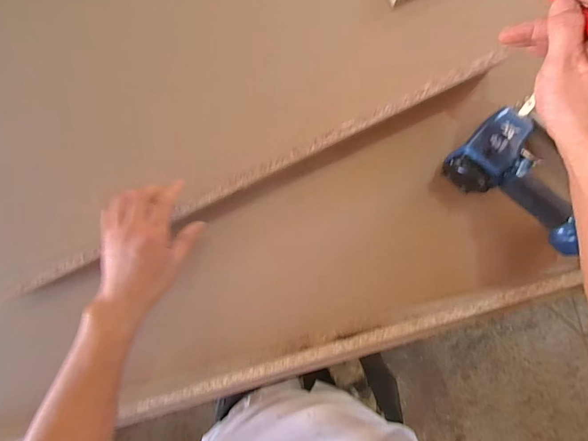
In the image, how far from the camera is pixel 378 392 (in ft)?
2.20

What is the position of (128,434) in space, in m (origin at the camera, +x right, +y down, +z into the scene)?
(-0.675, 0.867, 1.313)

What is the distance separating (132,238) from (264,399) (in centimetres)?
30.3

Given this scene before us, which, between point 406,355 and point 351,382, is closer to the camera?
point 351,382

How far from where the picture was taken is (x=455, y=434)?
1446mm

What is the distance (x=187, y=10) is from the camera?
0.55 meters

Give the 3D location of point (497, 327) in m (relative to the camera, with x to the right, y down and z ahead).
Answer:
(0.822, 0.437, 1.450)

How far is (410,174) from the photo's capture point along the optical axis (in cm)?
49.8

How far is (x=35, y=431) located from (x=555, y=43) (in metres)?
0.63

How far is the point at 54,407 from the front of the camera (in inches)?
13.04

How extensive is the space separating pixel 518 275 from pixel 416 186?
18.9cm

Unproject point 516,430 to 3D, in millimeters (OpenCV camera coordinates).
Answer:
(900, 858, 1455)

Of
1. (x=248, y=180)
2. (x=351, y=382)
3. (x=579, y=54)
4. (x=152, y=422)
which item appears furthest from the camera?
(x=152, y=422)

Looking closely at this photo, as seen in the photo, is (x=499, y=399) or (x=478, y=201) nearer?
(x=478, y=201)

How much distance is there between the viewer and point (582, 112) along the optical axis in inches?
13.00

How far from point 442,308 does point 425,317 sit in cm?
2.6

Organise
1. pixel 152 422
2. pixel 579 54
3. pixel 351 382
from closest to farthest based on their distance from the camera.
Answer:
1. pixel 579 54
2. pixel 351 382
3. pixel 152 422

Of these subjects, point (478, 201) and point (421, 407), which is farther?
point (421, 407)

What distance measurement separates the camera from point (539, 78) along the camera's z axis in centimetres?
34.6

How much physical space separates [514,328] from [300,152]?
1.44 m

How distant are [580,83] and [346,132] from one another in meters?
0.23

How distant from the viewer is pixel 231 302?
51.3cm

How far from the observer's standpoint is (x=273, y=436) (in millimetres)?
388
